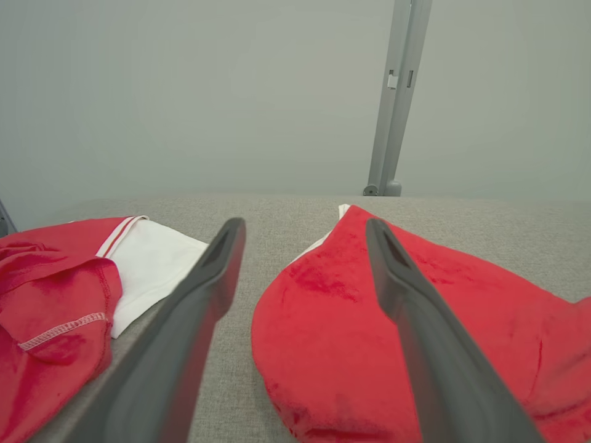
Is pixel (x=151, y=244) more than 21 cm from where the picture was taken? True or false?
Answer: True.
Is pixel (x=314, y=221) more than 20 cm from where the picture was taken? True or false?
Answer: True.
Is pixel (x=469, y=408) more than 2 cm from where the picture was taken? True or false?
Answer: True.
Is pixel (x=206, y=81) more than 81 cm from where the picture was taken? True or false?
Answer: False.
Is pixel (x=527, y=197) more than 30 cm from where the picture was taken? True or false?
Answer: True.
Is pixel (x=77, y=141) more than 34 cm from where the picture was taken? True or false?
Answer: True.
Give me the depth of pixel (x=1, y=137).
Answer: About 66.7 cm.
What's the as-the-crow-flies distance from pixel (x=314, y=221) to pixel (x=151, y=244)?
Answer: About 18.5 cm.
